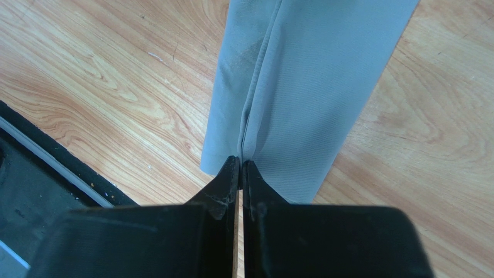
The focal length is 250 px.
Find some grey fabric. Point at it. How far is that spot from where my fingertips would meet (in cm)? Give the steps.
Where the fingertips would meet: at (242, 166), depth ≈ 14.9 cm
Grey fabric: at (306, 51), depth ≈ 14.3 cm
Ahead = object depth - fingertip depth = 14.3 - 14.9 = -0.6 cm
Right of the fingertips ≈ 3.7 cm
Down from the fingertips ≈ -6.7 cm
Total distance = √(ahead² + right² + down²) = √((-0.6)² + 3.7² + (-6.7)²) = 7.7 cm
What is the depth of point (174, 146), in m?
0.187
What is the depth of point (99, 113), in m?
0.202
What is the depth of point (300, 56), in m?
0.144
